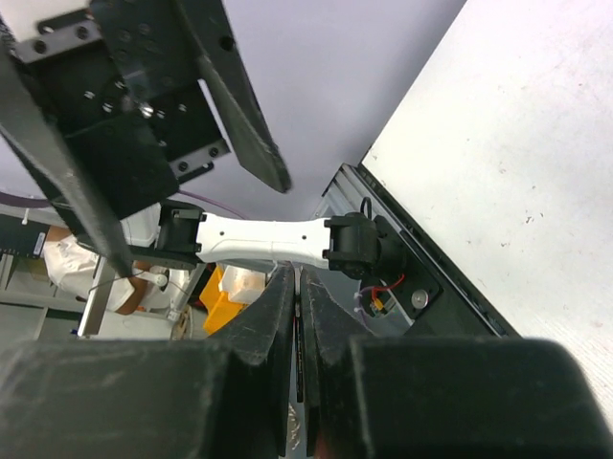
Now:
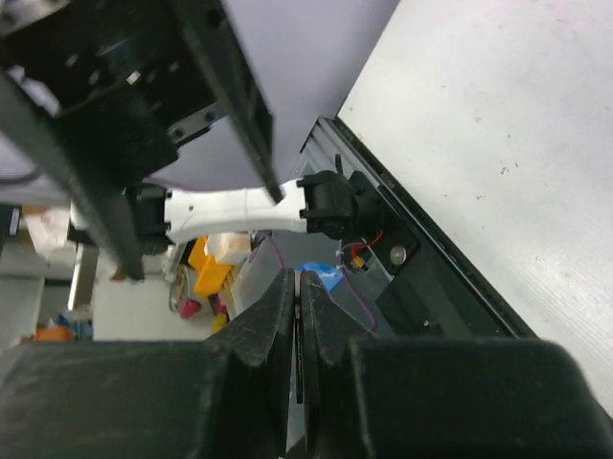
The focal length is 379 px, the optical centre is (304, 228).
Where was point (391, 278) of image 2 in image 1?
[411, 322]
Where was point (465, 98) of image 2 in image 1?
[489, 151]
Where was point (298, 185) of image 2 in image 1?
[325, 224]
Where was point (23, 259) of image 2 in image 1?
[29, 287]
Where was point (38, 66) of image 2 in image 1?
moved
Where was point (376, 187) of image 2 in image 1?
[399, 232]
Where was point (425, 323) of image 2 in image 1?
hidden
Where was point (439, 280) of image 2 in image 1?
[461, 326]
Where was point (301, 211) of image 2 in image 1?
[324, 251]
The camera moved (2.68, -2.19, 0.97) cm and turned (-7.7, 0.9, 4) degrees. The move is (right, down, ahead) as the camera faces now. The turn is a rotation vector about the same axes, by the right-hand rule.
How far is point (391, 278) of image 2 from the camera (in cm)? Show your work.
Match in image 1: (411, 322)
Lens distortion: small
Corrected for the turn = (411, 322) rotated by (7.7, -0.9, -4) degrees = (407, 262)
Disparity in x = 407 - 391 = 16 px
Pixels from centre = 407 - 304 = 103 px
Depth = (focal length * move right - pixels from centre * move ahead) / disparity = (379 * 2.68 - 103 * 0.97) / 16 = (1015.72 - 99.91) / 16 = 915.81 / 16 = 57.2 cm
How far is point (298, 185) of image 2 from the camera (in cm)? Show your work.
Match in image 1: (325, 224)
Lens distortion: small
Corrected for the turn = (325, 224) rotated by (7.7, -0.9, -4) degrees = (317, 171)
Disparity in x = 317 - 298 = 19 px
Pixels from centre = 317 - 304 = 13 px
Depth = (focal length * move right - pixels from centre * move ahead) / disparity = (379 * 2.68 - 13 * 0.97) / 19 = (1015.72 - 12.61) / 19 = 1003.11 / 19 = 52.8 cm
